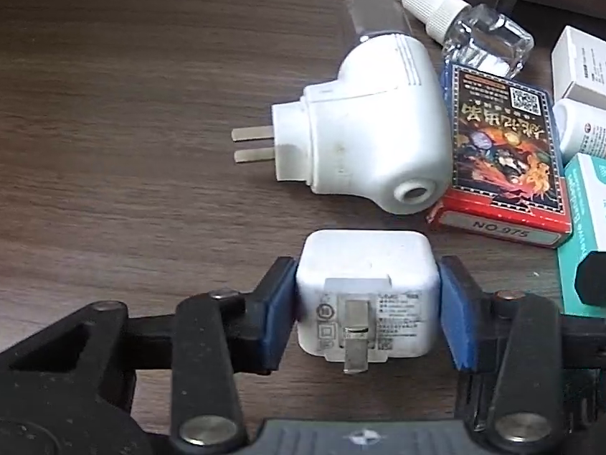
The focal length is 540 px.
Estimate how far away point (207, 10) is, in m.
0.28
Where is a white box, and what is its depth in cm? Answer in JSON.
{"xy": [599, 74], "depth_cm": 27.8}
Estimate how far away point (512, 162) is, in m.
0.22
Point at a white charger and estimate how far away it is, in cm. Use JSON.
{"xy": [368, 291], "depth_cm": 12.7}
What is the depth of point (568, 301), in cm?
19.7
